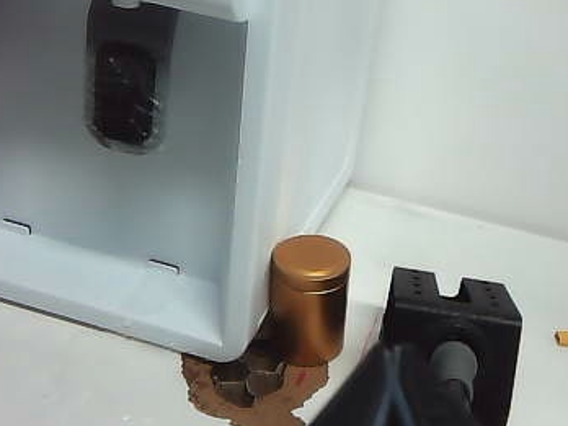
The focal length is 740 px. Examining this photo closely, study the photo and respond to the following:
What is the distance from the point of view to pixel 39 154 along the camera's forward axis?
470 millimetres

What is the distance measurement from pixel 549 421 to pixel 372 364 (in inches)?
14.76

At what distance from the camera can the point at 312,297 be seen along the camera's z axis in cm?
42.4

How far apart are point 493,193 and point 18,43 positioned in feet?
1.236

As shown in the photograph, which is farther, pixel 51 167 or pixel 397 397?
pixel 51 167

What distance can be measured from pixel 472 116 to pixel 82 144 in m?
0.300

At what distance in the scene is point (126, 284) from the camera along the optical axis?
472mm

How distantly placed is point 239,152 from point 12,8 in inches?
5.99

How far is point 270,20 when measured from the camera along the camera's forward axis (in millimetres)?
335

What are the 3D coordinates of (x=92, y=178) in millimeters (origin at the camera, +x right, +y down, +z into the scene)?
(-115, -21, 467)

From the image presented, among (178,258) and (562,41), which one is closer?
(178,258)

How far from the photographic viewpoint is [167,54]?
369 millimetres

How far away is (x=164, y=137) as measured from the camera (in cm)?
38.5

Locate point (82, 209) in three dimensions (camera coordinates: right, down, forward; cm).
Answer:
(-12.4, -0.3, 48.3)

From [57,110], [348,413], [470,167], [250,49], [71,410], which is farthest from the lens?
[470,167]

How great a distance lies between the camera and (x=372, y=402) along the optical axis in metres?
0.088

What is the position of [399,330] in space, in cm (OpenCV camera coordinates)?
(6.0, 6.1, 38.6)

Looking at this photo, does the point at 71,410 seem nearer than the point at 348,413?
No

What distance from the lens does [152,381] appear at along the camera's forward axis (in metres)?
0.430

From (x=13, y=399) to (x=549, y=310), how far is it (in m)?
0.343

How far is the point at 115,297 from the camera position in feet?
1.516

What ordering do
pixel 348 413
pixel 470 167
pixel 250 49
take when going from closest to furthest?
1. pixel 348 413
2. pixel 250 49
3. pixel 470 167

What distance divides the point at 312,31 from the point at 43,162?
188 millimetres
